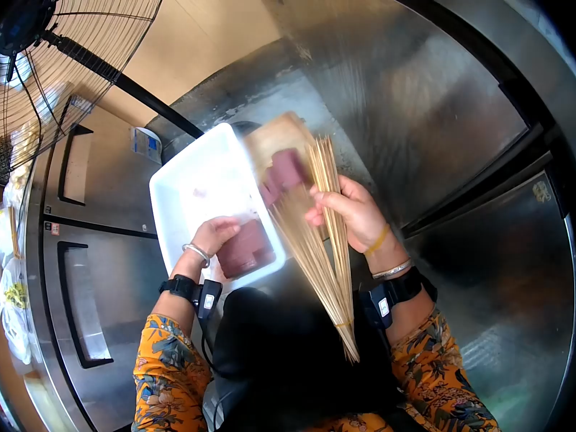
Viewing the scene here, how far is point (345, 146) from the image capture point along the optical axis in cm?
90.2

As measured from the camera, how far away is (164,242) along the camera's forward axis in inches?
18.51

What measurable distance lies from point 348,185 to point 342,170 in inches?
24.91

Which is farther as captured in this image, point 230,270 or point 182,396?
point 230,270

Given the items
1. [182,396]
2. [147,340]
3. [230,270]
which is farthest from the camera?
[230,270]

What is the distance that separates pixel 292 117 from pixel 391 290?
0.480 meters

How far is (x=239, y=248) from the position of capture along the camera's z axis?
46.2 cm

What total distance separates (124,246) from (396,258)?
0.736m

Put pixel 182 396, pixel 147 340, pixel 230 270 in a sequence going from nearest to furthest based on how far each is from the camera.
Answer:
pixel 182 396
pixel 147 340
pixel 230 270

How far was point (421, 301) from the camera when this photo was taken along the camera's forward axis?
0.795 feet

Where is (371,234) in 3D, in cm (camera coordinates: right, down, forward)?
(10.0, 2.1, 25.2)

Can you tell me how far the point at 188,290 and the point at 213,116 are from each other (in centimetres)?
99.7

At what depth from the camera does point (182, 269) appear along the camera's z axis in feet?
1.084

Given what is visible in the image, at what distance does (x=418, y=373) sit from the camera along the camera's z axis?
0.203 metres

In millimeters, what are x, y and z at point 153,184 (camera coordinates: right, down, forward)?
(-351, -85, 501)

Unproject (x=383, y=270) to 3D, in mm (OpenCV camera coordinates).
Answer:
(124, 69, 263)

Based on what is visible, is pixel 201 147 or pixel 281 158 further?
pixel 201 147

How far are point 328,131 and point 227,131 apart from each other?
54.0 cm

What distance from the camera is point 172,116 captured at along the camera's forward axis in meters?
0.567

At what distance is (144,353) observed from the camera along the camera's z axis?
0.719 ft

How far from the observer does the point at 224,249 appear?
0.471 m

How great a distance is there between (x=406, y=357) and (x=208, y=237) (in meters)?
0.389
